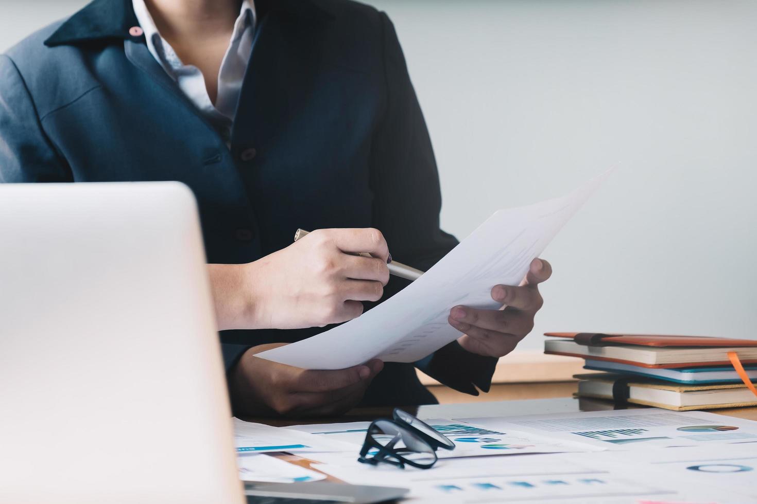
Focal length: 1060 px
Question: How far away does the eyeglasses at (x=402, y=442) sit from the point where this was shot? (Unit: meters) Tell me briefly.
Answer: The range from the camera to the eyeglasses at (x=402, y=442) is 0.844 m.

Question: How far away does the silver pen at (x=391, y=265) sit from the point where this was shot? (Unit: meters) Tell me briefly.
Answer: The range from the camera to the silver pen at (x=391, y=265) is 1.030 m.

